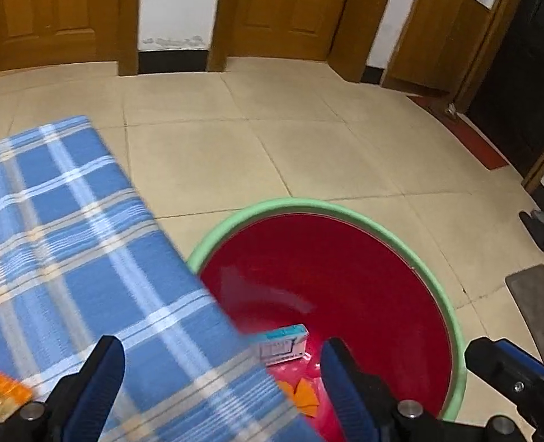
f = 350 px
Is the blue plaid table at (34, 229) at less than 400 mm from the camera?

yes

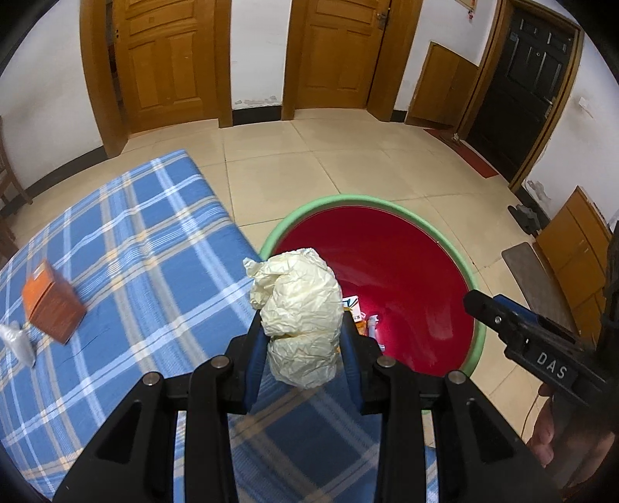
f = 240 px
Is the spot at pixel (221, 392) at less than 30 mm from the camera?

no

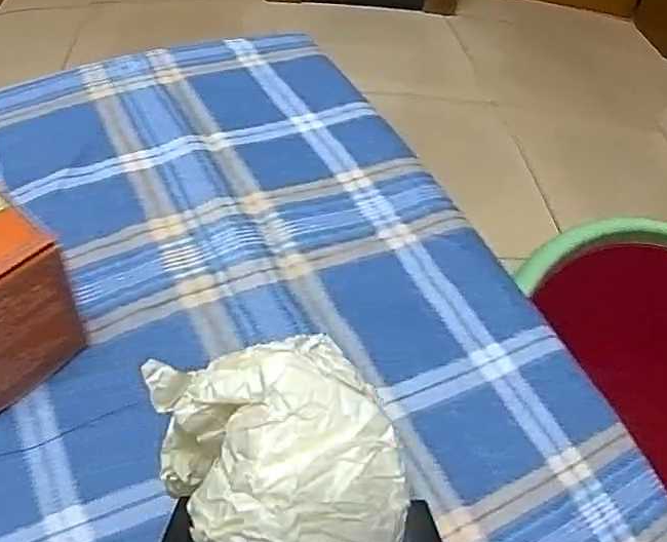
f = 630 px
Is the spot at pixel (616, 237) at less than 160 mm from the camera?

no

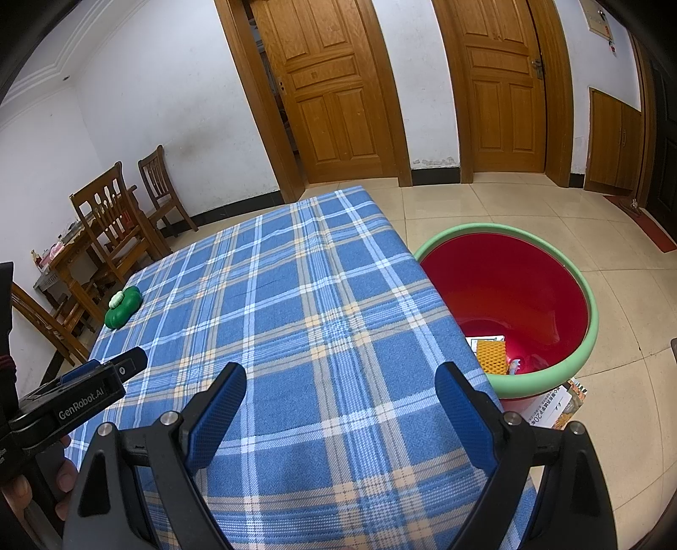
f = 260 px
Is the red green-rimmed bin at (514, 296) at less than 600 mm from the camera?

yes

